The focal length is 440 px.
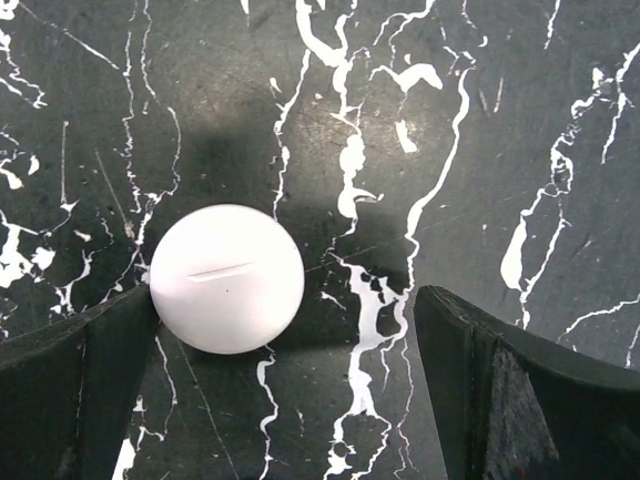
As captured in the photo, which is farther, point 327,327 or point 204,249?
point 327,327

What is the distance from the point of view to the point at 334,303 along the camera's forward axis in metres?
0.162

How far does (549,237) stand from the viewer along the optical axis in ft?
0.556

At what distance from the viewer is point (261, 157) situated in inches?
5.78

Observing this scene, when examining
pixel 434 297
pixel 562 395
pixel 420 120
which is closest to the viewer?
pixel 562 395

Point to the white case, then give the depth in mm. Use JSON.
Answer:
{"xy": [226, 277], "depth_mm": 133}

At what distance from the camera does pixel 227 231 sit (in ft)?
0.436

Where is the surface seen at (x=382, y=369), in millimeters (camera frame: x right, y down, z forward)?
(24, 51, 172)

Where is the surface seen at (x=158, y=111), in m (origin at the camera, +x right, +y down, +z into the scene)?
(-0.052, -0.041, 0.139)

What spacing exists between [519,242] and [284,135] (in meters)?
0.098

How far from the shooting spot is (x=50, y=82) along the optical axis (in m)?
0.132

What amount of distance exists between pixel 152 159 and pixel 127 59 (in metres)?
0.031

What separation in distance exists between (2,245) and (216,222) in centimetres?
7.4

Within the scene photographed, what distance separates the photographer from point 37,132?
13.5 cm

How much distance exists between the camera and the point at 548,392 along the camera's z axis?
2.77 inches

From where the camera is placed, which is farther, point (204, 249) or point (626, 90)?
point (626, 90)

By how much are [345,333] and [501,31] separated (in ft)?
0.392

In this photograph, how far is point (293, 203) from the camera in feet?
0.498
